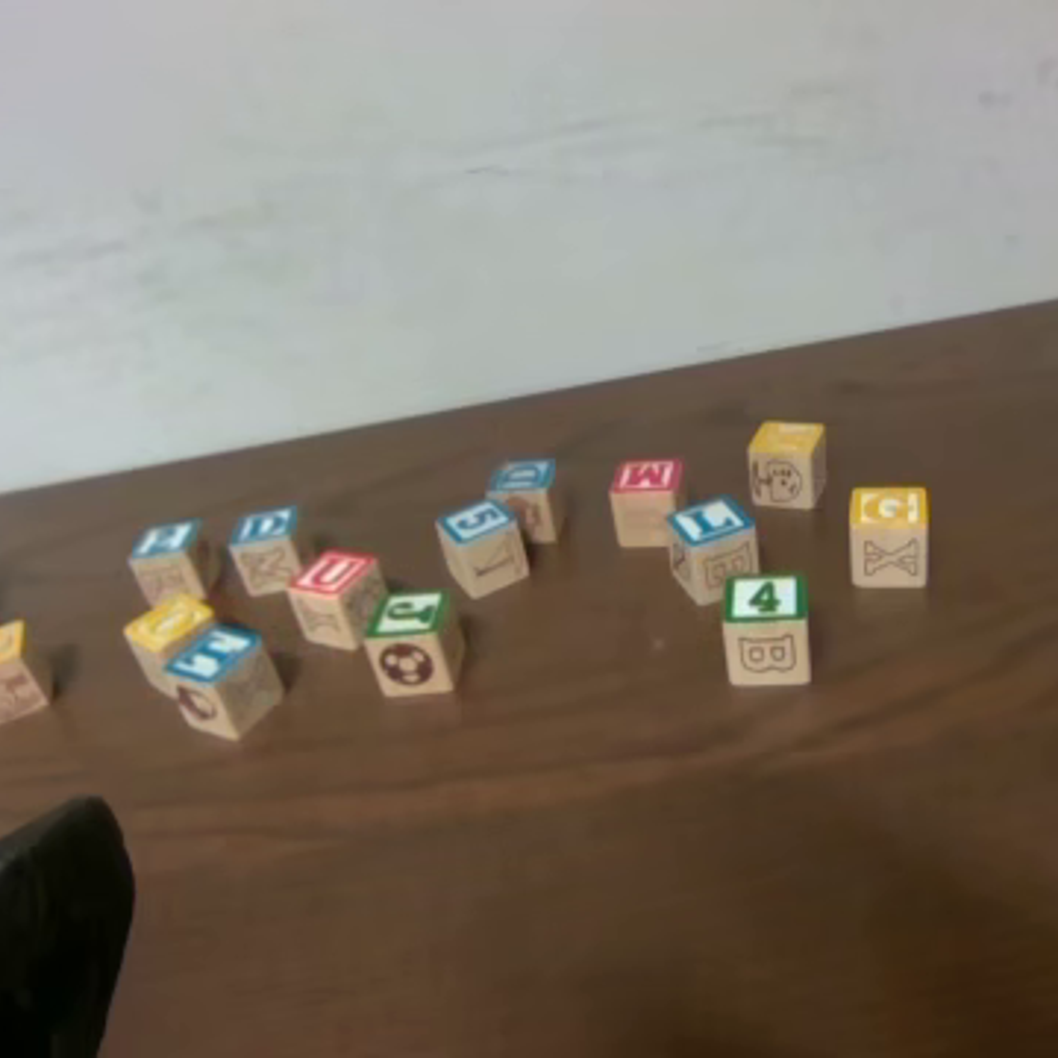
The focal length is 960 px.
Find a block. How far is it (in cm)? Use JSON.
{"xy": [768, 603], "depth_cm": 34.6}
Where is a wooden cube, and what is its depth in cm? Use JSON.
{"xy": [789, 442], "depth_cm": 44.7}
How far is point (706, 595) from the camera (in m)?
0.399
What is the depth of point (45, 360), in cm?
58.9
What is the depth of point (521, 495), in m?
0.450
